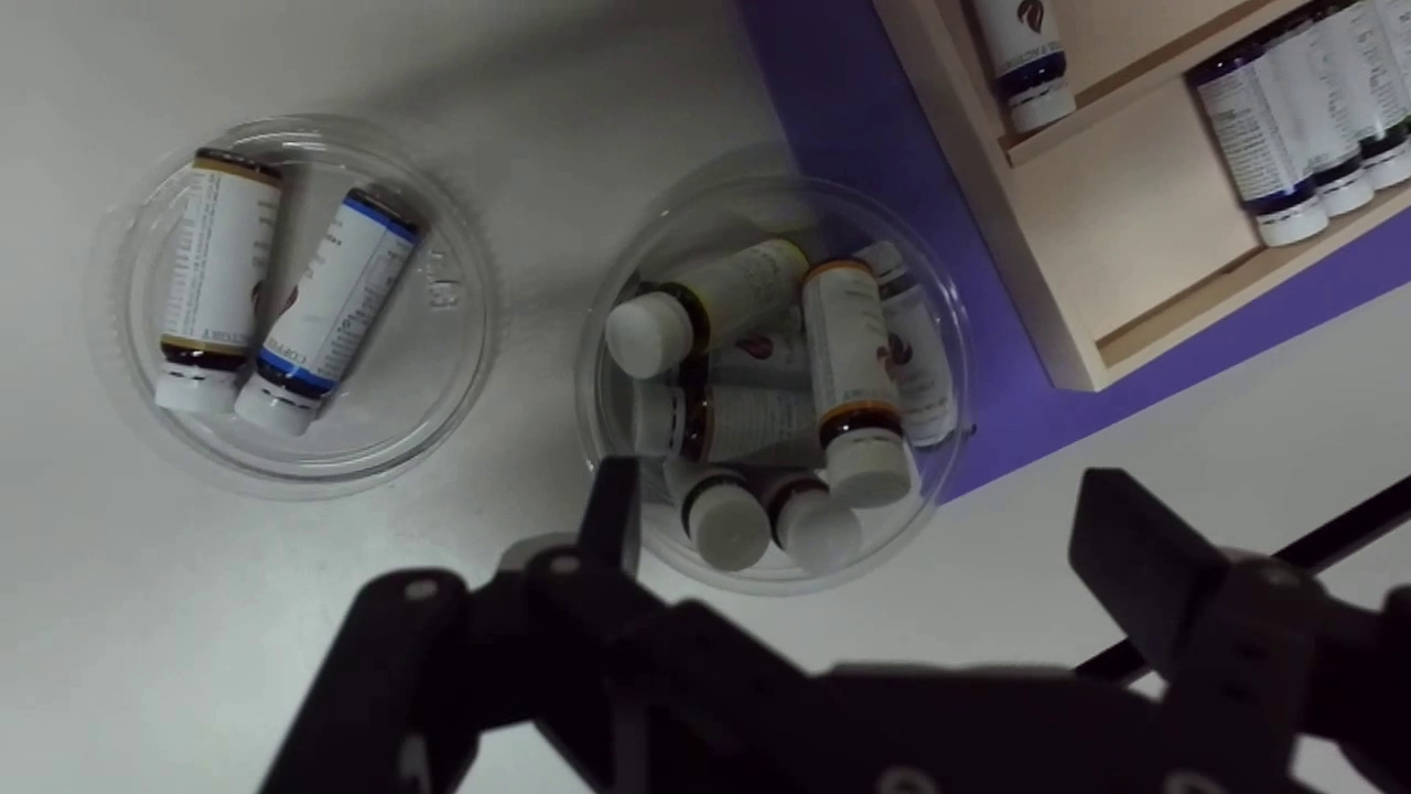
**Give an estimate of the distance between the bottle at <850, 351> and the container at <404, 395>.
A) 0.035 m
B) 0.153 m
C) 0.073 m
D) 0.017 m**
B

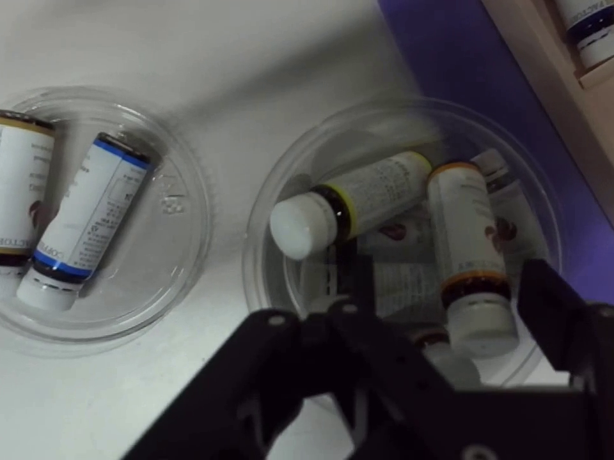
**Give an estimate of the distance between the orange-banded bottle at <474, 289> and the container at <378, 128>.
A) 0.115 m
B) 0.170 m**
A

